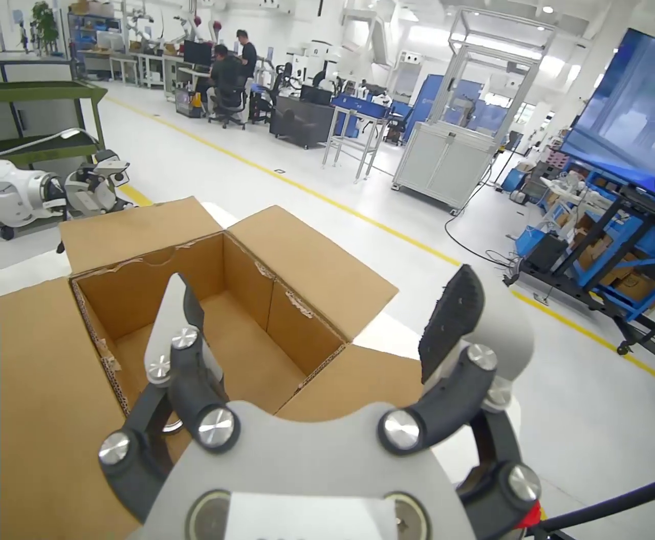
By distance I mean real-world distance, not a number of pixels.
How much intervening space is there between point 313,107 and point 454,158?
2.28 metres

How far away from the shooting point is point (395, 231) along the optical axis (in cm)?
241.1

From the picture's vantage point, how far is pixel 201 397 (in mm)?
68

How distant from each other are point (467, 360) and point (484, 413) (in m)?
0.02

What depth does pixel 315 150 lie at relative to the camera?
408.7 centimetres

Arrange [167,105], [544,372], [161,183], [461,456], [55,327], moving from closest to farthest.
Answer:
[55,327]
[461,456]
[544,372]
[161,183]
[167,105]

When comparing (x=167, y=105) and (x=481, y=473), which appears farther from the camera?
(x=167, y=105)

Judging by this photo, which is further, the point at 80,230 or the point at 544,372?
the point at 544,372

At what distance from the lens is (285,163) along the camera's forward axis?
3.25 meters

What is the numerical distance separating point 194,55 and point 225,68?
24.92 inches

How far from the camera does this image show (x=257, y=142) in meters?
3.70

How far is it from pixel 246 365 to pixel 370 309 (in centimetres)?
23.9

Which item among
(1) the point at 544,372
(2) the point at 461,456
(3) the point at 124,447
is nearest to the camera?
(3) the point at 124,447

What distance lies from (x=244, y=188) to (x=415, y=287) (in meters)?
1.81

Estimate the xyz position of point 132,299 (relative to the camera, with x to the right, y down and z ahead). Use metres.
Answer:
(-0.292, 0.068, 0.378)

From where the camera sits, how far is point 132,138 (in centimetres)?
270.7

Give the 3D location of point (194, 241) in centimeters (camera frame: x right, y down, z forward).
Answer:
(-20.6, -2.6, 40.9)

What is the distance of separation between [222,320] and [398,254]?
183.6 centimetres

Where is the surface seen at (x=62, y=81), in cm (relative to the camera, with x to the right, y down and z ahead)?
(-139.5, -96.6, 119.5)

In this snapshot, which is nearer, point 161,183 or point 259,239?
point 259,239

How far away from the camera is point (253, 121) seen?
4.38m

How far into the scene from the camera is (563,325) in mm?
1763

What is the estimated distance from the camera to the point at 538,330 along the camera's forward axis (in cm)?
166.0
